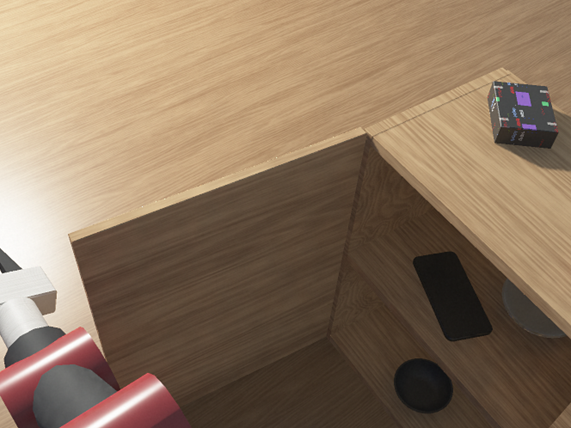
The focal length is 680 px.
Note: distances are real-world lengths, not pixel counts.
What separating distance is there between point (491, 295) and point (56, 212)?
2.892 ft

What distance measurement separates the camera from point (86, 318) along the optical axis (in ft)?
4.10

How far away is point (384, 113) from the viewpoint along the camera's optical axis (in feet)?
5.47

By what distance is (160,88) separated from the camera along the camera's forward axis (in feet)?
5.51

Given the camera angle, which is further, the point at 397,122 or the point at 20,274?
the point at 20,274

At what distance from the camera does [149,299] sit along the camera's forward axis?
2.879 feet

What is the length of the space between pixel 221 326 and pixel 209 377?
0.483 ft

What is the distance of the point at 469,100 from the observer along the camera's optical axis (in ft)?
3.01

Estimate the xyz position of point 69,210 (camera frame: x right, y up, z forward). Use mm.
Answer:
(-450, 6, 1413)

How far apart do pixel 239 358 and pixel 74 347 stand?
0.38 meters

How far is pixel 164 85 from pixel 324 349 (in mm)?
811

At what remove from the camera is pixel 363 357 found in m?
1.22

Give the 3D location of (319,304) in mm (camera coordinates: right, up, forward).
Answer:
(57, -152, 1143)

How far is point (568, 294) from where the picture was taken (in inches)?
28.41

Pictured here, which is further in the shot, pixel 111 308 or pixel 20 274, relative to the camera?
pixel 20 274

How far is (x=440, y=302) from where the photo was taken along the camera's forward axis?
0.99 metres

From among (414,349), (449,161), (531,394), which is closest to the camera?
(449,161)
